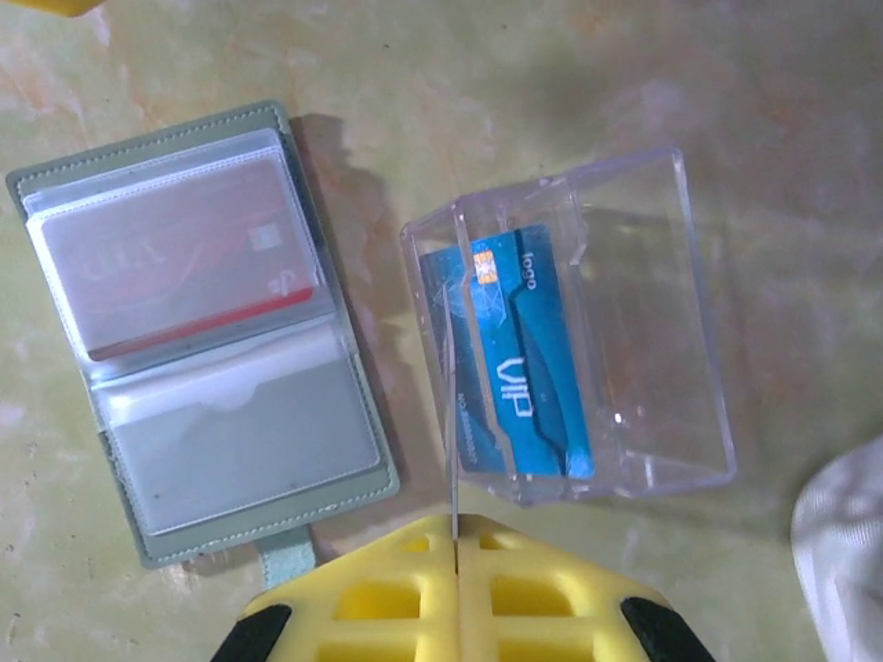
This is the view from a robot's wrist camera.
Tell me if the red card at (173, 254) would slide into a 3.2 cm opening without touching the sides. No
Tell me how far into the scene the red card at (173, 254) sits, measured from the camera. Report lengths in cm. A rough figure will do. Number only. 20
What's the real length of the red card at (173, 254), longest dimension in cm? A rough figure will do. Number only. 9
